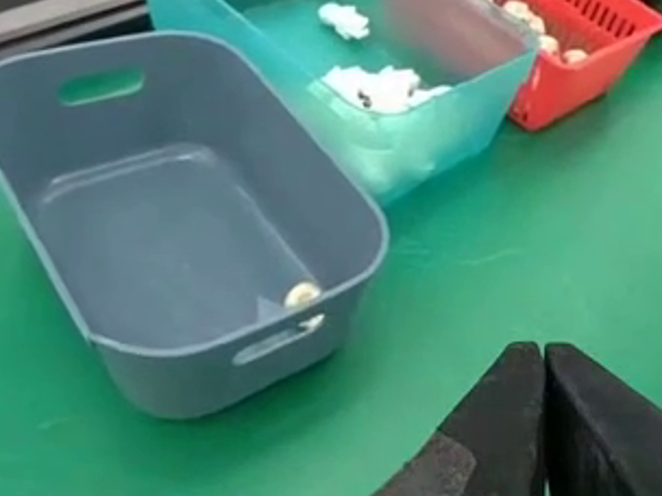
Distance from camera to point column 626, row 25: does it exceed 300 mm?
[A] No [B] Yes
B
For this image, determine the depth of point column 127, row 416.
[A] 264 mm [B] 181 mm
A
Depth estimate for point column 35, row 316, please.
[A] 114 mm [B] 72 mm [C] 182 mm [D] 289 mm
D
